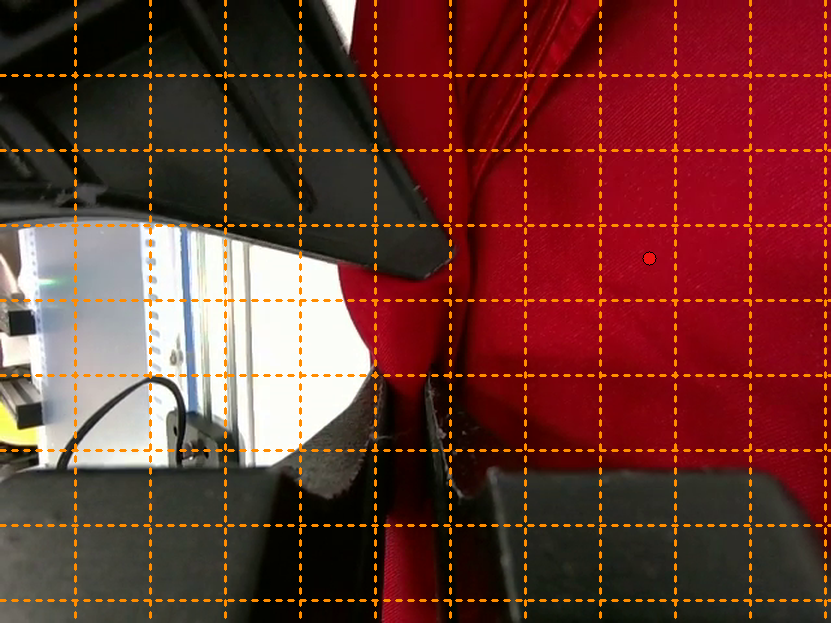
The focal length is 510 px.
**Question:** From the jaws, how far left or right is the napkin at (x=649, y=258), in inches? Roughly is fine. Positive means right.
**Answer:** 2

